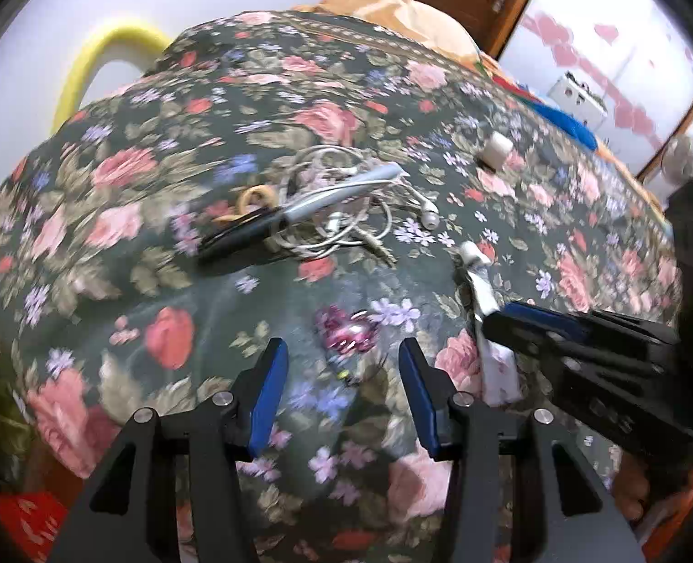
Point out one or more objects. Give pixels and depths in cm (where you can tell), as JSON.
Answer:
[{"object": "small white cylinder", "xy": [496, 150], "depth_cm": 23.2}, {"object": "crumpled pink foil wrapper", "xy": [347, 330], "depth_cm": 14.2}, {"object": "bedspread", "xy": [162, 264], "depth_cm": 11.2}, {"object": "yellow foam arch", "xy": [87, 51]}, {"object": "tan rubber band", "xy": [254, 200]}]

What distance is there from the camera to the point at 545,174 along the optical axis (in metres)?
0.27

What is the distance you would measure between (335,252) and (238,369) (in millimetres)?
84

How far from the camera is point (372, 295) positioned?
0.506 feet

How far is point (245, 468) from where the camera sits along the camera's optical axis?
0.10 metres

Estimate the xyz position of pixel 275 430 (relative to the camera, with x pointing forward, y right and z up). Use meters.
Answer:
(0.111, -0.032, -0.067)

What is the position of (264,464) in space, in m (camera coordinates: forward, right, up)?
(0.107, -0.038, -0.086)

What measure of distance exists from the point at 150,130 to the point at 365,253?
0.19m

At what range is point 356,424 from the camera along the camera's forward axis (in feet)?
0.39

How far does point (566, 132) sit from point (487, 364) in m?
0.43

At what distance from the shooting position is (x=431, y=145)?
0.799 ft

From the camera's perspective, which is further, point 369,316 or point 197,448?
point 369,316

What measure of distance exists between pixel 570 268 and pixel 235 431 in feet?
0.94

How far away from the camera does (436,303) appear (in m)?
0.16

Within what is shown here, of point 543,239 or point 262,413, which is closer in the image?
point 262,413

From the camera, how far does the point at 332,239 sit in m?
0.16

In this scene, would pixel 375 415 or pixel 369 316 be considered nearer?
pixel 375 415

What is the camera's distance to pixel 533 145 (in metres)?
0.27
